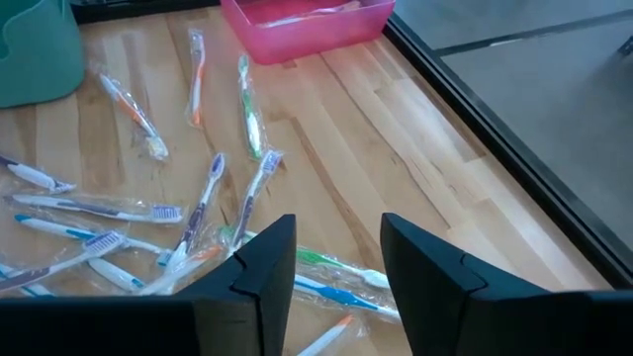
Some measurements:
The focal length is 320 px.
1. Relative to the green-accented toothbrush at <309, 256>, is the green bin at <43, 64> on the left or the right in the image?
left
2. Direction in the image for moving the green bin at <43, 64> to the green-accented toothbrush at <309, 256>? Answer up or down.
down
